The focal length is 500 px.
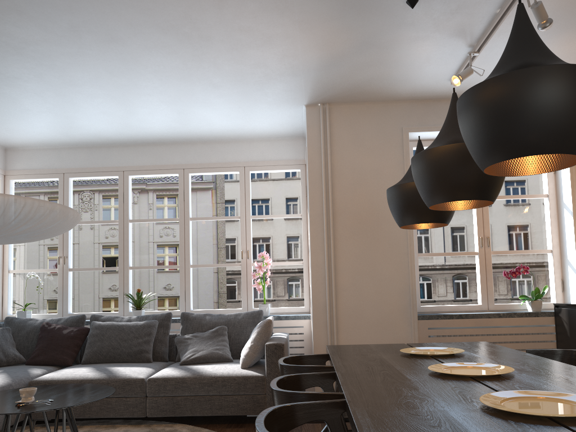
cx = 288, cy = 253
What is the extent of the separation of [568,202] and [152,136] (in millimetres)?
4229

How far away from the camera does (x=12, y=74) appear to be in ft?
12.6

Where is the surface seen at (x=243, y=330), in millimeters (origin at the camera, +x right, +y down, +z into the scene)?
(-423, 739, 4769)

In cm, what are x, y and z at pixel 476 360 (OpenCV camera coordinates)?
(95, 54, 250)

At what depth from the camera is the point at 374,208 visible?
4.56 meters

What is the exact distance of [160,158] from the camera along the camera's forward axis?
5.65 metres

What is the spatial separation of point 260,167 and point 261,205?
55.6 metres

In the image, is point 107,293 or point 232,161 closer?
point 232,161

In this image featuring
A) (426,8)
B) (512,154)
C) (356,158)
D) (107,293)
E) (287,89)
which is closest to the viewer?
(512,154)

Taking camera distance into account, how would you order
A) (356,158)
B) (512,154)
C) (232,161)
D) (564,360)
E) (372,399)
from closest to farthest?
(512,154)
(372,399)
(564,360)
(356,158)
(232,161)

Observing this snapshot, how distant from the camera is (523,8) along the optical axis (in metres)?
1.54

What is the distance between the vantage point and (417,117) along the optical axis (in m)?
4.61

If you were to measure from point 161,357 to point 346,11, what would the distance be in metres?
3.37

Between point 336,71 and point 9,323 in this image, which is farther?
point 9,323

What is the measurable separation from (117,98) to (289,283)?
55140 mm

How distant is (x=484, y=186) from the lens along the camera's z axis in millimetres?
2058

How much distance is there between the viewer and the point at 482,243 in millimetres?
4698

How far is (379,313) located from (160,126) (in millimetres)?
2891

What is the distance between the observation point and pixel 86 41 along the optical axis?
3383 millimetres

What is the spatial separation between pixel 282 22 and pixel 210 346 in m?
2.76

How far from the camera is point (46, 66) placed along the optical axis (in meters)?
3.74

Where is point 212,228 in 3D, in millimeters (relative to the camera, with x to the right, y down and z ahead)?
(-9213, -3014, 60573)

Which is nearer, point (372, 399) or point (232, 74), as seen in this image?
point (372, 399)
